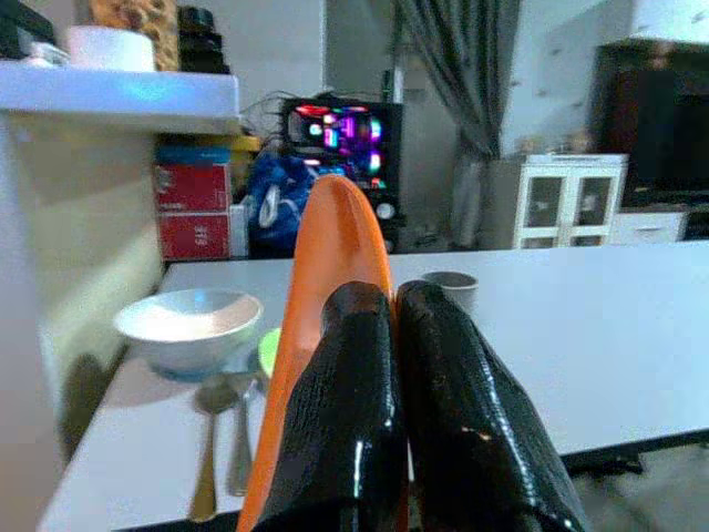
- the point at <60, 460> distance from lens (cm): 46.3
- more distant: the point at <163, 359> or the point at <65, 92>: point at <163, 359>
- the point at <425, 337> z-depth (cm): 7.4
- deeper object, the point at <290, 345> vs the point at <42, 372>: point at <42, 372>
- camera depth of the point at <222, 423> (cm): 42.5
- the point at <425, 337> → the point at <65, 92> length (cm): 42.8
